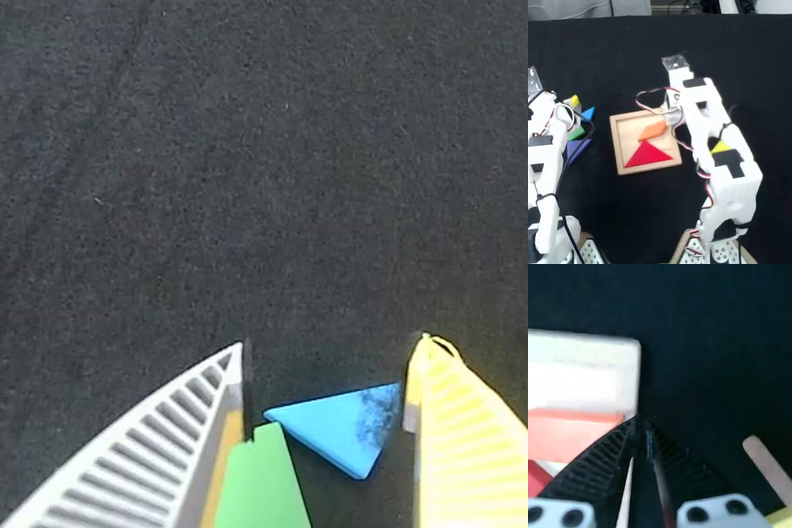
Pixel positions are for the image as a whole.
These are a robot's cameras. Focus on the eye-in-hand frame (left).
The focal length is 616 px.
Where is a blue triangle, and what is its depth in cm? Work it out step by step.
Pixel: (340, 428)
Edge pixels: (331, 395), (348, 475)
Span in the image = sqrt((348 - 331)**2 + (475 - 395)**2) = 82 px
True span ~ 2.3 cm
Depth = focal length * true span / span in the image = 616 * 2.3 / 82 = 17.3 cm
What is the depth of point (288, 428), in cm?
17.8
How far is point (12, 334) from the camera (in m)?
0.176
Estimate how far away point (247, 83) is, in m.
0.222
